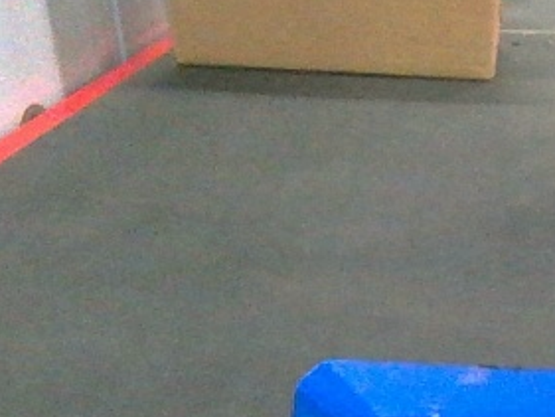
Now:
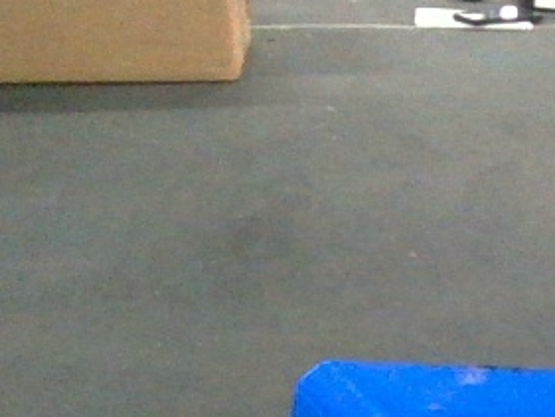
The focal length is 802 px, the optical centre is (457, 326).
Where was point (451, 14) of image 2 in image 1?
out of view
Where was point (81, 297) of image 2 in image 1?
[385, 263]
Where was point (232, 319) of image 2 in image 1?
[520, 296]
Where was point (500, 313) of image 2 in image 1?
out of view
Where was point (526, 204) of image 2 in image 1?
out of view
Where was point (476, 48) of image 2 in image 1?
out of view
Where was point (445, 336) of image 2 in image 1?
out of view
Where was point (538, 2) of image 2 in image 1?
out of view
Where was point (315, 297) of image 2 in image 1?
out of view
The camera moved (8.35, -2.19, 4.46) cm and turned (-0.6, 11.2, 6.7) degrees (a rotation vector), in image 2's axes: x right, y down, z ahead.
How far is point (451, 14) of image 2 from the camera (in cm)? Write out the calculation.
Match in image 1: out of view, so can't triangulate
Depth by eye ~ 154.1 cm
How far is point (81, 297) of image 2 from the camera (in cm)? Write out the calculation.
Match in image 1: (385, 263)
Lens distortion: small
With the camera's turn undone = (385, 263) rotated by (0.6, -11.2, -6.7) degrees = (214, 271)
Parallax in x = 214 - 81 = 133 px
Pixels from centre = 214 - 457 = -243 px
Depth = (focal length * move right - pixels from centre * move ahead) / parallax = (802 * 8.35 - (-243) * 4.46) / 133 = (6696.7 - (-1083.78)) / 133 = 7780.48 / 133 = 58.5 cm
